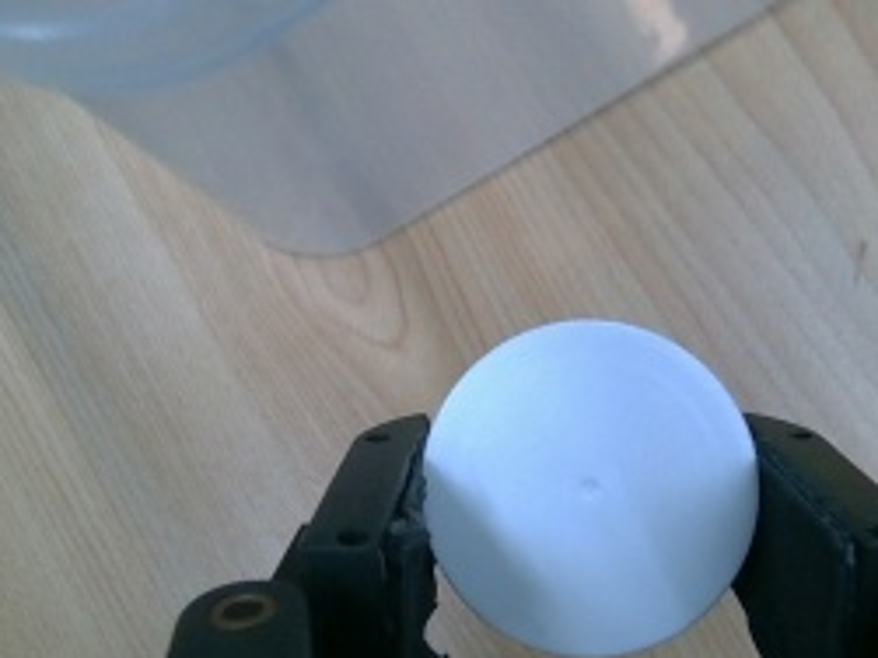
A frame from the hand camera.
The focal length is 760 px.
width across the white ball at x=592, y=502: 3.9 cm
distance camera to the white ball at x=592, y=502: 8.7 cm
